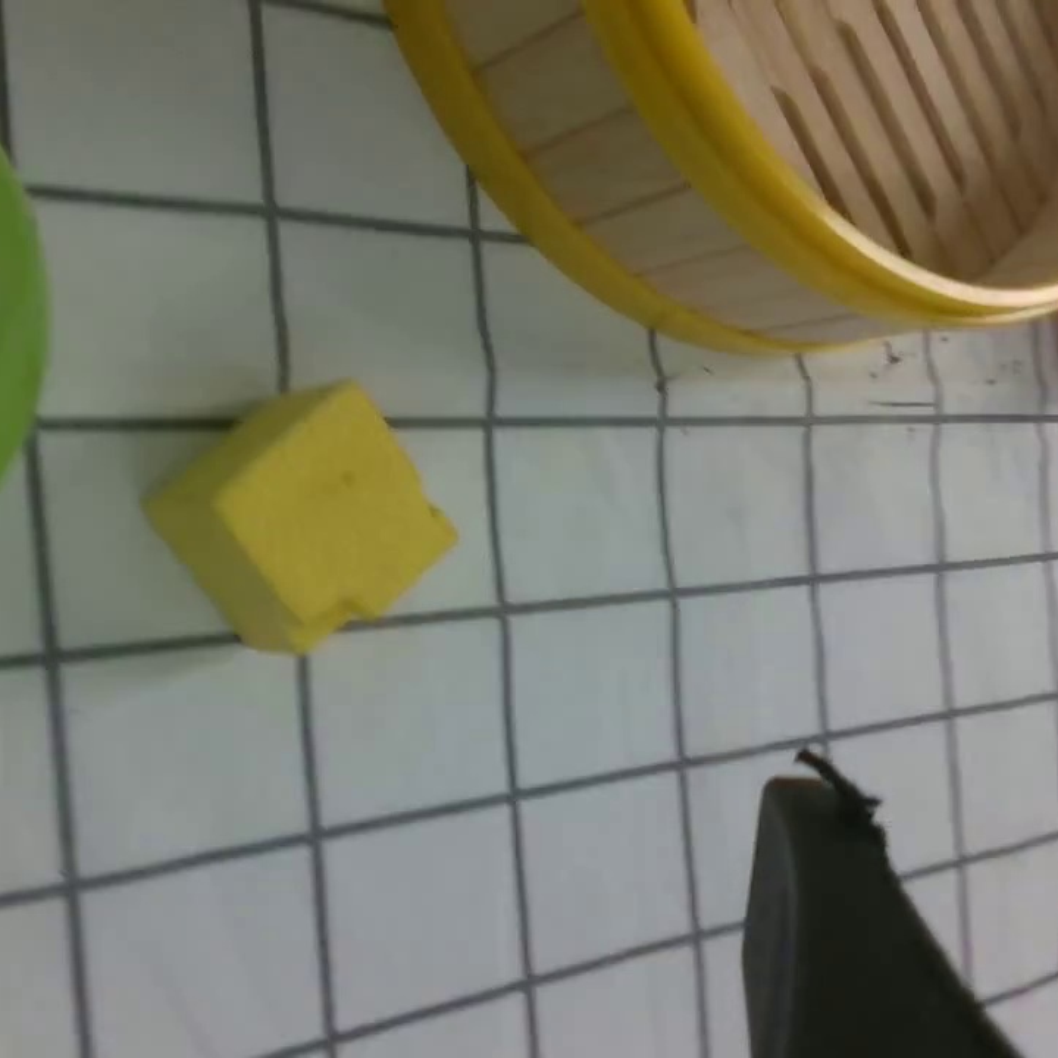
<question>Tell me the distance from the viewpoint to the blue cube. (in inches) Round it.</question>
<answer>can't see any blue cube</answer>
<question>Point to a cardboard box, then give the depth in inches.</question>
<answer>cardboard box not visible</answer>
